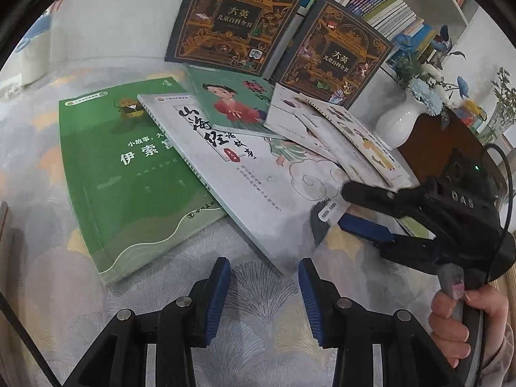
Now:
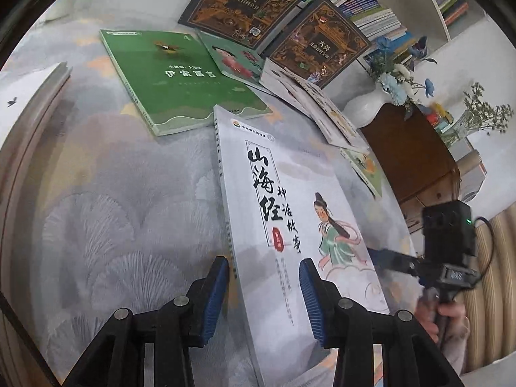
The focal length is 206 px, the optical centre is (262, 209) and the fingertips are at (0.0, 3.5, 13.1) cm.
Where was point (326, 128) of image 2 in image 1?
[358, 176]
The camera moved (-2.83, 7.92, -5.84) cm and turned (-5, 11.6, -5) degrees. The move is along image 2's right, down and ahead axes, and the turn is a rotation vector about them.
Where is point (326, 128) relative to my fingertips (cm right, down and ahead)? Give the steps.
In image 1: (358, 176)
Lens distortion: too large to triangulate
Estimated depth ≈ 30.2 cm
Right of the camera ≈ 10.2 cm
Down from the camera ≈ -13.0 cm
Offset = (right, down, depth) - fingertips = (10.2, -13.0, 30.2) - (0.0, 3.5, 13.1) = (10.2, -16.5, 17.1) cm
Between the fingers? no
